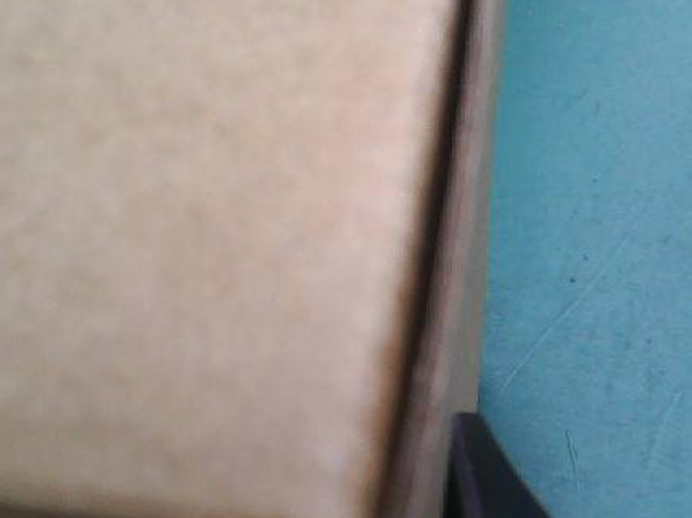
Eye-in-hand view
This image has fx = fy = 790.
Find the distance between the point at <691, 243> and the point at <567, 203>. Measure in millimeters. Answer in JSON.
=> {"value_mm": 43}
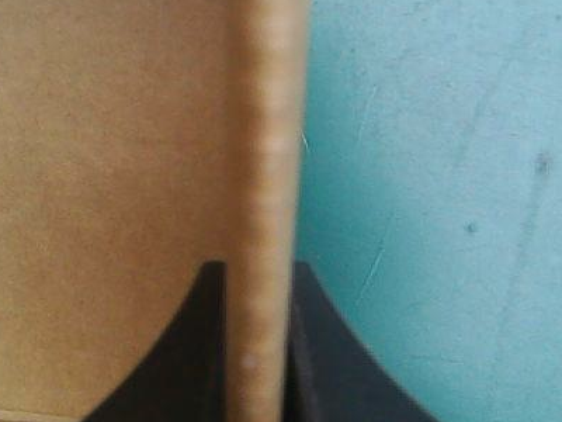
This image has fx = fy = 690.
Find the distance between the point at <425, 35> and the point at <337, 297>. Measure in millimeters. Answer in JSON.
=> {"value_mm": 114}
